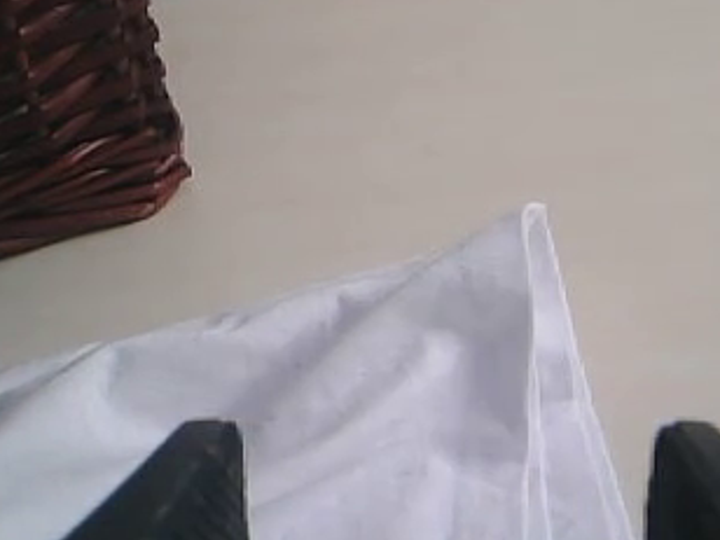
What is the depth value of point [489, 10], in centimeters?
Point [489, 10] sits about 60.7 cm away.
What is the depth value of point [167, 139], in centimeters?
Depth: 49.4 cm.
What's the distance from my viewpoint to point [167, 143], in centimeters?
Its depth is about 49.4 cm.
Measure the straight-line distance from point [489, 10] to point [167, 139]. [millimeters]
Straight line: 206 mm.
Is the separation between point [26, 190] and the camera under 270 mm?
nope
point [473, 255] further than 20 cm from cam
yep
